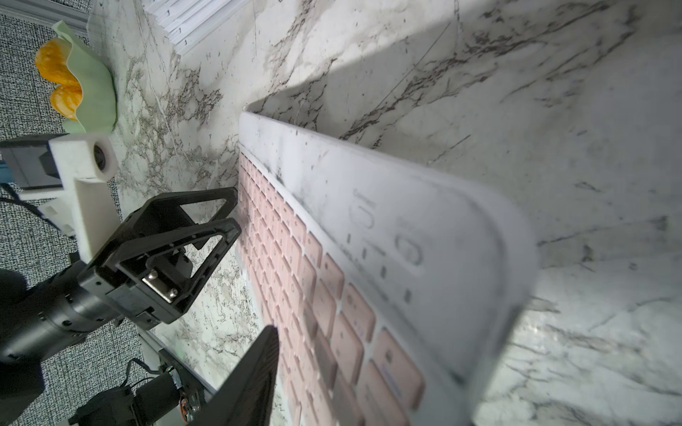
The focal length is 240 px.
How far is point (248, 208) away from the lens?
0.211m

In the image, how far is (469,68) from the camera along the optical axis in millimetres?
119

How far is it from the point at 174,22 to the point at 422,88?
28.9 centimetres

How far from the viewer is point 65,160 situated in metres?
0.161

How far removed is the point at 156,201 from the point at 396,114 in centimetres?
23.1

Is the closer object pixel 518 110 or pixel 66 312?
pixel 518 110

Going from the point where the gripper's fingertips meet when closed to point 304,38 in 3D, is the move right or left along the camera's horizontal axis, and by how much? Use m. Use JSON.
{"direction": "left", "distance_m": 0.022}

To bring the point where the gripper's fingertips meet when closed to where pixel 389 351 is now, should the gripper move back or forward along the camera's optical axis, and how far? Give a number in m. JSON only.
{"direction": "back", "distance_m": 0.036}

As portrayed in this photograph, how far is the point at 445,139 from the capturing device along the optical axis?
0.130 metres

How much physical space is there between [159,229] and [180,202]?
0.030m

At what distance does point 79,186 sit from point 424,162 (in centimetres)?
23.5

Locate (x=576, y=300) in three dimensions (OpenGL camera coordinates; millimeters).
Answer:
(109, -39, -106)

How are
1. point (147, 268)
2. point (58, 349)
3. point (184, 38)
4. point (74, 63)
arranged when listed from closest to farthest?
point (147, 268), point (58, 349), point (184, 38), point (74, 63)

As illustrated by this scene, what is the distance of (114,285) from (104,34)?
0.596 m

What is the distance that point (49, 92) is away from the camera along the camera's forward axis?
571 mm

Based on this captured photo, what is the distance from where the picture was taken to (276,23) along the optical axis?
19.7cm

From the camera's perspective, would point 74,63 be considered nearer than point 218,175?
No

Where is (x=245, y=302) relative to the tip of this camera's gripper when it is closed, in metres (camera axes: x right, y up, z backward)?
(-0.104, -0.057, -0.191)

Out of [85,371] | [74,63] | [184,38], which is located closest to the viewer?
[184,38]

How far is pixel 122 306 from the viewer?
0.177 m

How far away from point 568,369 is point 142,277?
0.830 feet

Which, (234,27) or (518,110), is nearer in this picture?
(518,110)

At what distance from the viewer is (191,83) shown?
0.973 feet

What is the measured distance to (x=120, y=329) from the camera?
66.3cm

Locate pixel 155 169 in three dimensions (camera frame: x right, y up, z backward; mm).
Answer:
(-307, 61, -414)

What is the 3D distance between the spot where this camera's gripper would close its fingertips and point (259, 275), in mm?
96

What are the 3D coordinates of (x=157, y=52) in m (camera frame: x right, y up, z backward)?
(-0.253, 0.209, -0.346)
